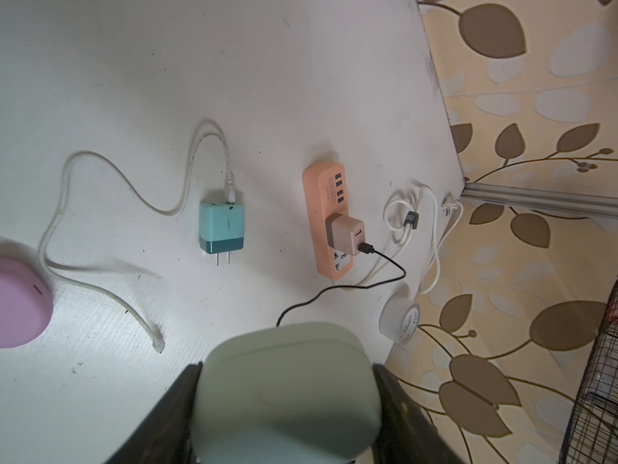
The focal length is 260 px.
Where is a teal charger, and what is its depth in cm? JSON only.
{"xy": [221, 216], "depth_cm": 25.0}
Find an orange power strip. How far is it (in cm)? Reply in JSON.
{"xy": [324, 178], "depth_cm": 32.1}
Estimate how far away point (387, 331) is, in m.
0.555
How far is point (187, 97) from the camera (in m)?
0.231
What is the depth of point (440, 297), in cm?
69.7
